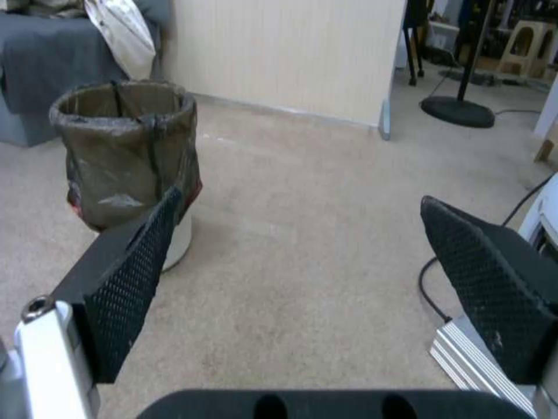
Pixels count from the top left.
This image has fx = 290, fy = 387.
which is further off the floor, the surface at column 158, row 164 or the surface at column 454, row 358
The surface at column 158, row 164

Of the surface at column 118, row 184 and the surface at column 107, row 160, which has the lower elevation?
The surface at column 118, row 184

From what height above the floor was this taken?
40.3 cm

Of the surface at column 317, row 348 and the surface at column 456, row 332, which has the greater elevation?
The surface at column 456, row 332

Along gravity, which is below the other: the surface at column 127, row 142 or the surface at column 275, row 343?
The surface at column 275, row 343

